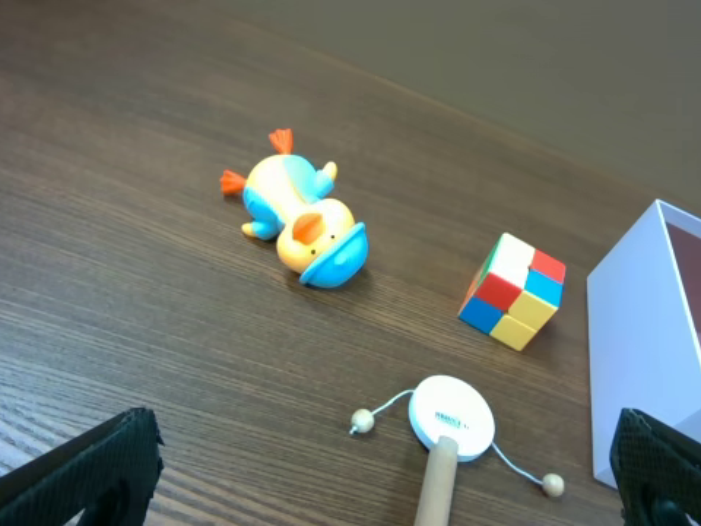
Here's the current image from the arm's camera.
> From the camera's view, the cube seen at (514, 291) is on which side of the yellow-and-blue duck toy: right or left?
Right.
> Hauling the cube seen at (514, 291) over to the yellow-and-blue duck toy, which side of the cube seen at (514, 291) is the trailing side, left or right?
Right.
